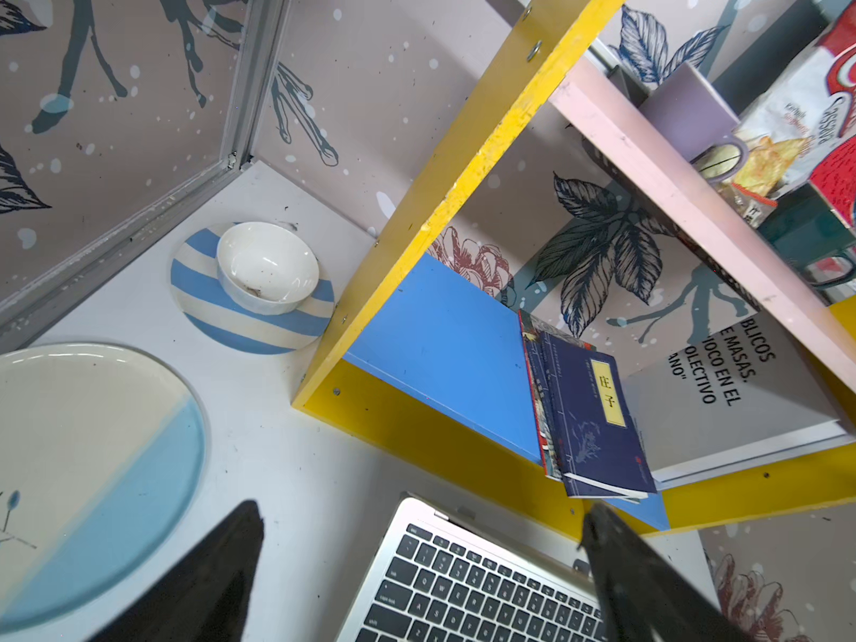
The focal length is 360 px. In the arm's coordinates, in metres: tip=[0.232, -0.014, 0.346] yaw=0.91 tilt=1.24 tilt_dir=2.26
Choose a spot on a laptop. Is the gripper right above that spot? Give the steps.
Laptop: pixel (452, 585)
Going straight down, the gripper lands at: (214, 604)
Gap right in the image ≈ 0.173 m
Gap up in the image ≈ 0.013 m
Image right, in the arm's axes = (cos(yaw), sin(yaw)) = (cos(0.91), sin(0.91)) = (0.614, 0.790)
Image up, in the arm's axes = (-sin(yaw), cos(yaw)) = (-0.790, 0.614)
Move = gap right · image right + gap up · image up = 0.173 · (0.614, 0.790) + 0.013 · (-0.790, 0.614) = (0.096, 0.145) m
New position = tip + move = (0.232, -0.014) + (0.096, 0.145) = (0.328, 0.131) m
Length of the move = √(0.096² + 0.145²) = 0.174 m
Lined up (within 0.02 m)? 0.174 ≥ 0.02, so no
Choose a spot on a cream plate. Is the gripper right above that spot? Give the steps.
Cream plate: pixel (64, 433)
Going straight down, the gripper lands at: (214, 604)
Gap right in the image ≈ -0.156 m
Gap up in the image ≈ 0.105 m
Image right, in the arm's axes = (cos(yaw), sin(yaw)) = (cos(0.91), sin(0.91)) = (0.614, 0.790)
Image up, in the arm's axes = (-sin(yaw), cos(yaw)) = (-0.790, 0.614)
Move = gap right · image right + gap up · image up = -0.156 · (0.614, 0.790) + 0.105 · (-0.790, 0.614) = (-0.179, -0.059) m
New position = tip + move = (0.232, -0.014) + (-0.179, -0.059) = (0.053, -0.073) m
Length of the move = √((-0.179)² + (-0.059)²) = 0.188 m
Lined up (within 0.02 m)? 0.188 ≥ 0.02, so no
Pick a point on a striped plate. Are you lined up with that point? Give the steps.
Striped plate: pixel (246, 330)
Going straight down, the gripper lands at: (214, 604)
Gap right in the image ≈ -0.052 m (as if seen from straight overhead; perspective puts the point's pixel right of the landing spot)
Gap up in the image ≈ 0.253 m
Image right, in the arm's axes = (cos(yaw), sin(yaw)) = (cos(0.91), sin(0.91)) = (0.614, 0.790)
Image up, in the arm's axes = (-sin(yaw), cos(yaw)) = (-0.790, 0.614)
Move = gap right · image right + gap up · image up = -0.052 · (0.614, 0.790) + 0.253 · (-0.790, 0.614) = (-0.232, 0.114) m
New position = tip + move = (0.232, -0.014) + (-0.232, 0.114) = (0.000, 0.100) m
Length of the move = √((-0.232)² + 0.114²) = 0.258 m
Lined up (within 0.02 m)? 0.258 ≥ 0.02, so no
